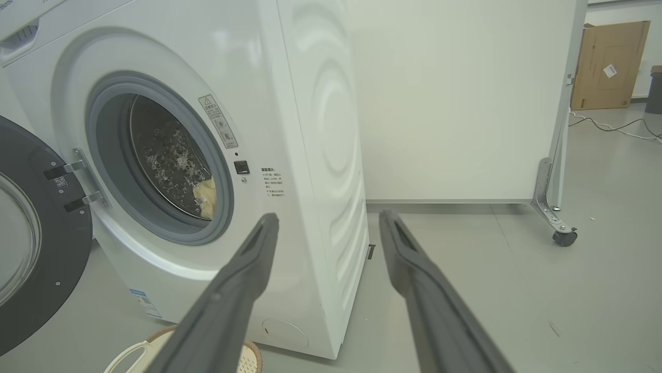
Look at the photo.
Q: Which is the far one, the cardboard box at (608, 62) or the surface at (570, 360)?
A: cardboard box at (608, 62)
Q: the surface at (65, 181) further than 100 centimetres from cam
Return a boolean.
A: false
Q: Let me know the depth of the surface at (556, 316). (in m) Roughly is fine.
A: 0.59
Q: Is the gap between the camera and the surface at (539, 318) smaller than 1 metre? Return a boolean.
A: true
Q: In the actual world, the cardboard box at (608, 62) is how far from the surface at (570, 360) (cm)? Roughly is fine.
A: 224
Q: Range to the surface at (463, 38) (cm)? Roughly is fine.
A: 79
